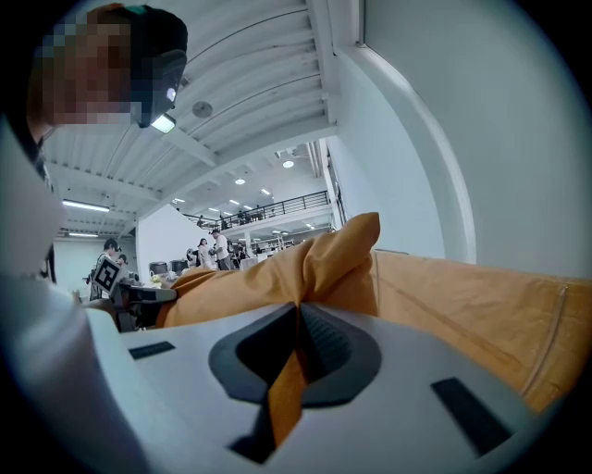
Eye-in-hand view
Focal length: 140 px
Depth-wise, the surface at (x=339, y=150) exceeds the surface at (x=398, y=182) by 132.7 centimetres.
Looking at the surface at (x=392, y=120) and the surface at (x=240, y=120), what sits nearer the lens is the surface at (x=392, y=120).
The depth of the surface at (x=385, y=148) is 70.8 centimetres.
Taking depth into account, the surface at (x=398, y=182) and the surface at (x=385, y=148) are 23.9 centimetres apart.
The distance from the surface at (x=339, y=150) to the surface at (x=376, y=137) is 142.2 centimetres.
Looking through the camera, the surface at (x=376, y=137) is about 77.1 centimetres away.
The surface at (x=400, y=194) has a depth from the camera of 69.0 centimetres.
